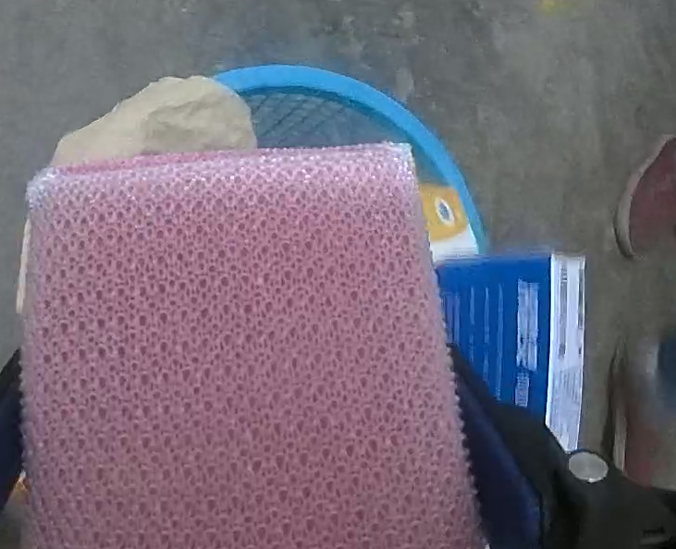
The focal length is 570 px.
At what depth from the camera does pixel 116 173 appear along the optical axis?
0.099 m

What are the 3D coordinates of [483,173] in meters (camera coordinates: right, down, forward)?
(0.167, -0.111, 0.626)

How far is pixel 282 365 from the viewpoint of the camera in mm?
90

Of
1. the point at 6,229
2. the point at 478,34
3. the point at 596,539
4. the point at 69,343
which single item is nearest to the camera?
the point at 596,539

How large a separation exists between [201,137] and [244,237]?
18.1 cm

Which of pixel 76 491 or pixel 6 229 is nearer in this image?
pixel 76 491

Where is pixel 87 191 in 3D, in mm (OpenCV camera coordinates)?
(-46, -15, 96)

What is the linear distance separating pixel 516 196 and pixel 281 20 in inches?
13.40

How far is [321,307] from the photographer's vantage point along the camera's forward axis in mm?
95

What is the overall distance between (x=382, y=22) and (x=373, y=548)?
567mm

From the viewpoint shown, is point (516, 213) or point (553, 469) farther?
point (516, 213)

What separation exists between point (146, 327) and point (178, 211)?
0.072 feet

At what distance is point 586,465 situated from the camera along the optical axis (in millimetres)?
81

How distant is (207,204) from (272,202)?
0.012 metres

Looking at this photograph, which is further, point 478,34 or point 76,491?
point 478,34

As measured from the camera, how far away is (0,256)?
39.8 cm

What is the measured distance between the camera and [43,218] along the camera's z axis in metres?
0.094

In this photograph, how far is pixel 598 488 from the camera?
0.076 metres

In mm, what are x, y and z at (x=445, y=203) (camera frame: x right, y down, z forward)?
(61, -39, 317)

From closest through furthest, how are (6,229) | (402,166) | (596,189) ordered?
(402,166), (6,229), (596,189)

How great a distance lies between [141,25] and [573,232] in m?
0.579

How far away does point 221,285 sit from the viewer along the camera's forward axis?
94 millimetres

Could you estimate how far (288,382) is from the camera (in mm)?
90
